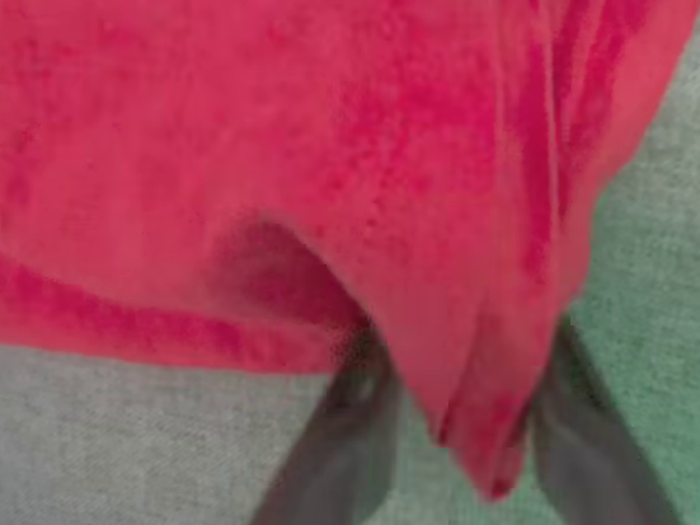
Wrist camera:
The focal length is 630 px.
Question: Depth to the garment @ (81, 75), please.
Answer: 3.9 inches.

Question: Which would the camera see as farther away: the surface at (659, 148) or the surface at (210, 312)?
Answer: The surface at (210, 312).

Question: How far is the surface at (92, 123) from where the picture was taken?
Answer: 4.0 inches.

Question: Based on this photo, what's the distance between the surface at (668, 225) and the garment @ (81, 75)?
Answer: 3.6 inches.

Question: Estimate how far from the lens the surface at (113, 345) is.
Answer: 4.5 inches.

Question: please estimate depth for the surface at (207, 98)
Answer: 3.7 inches.

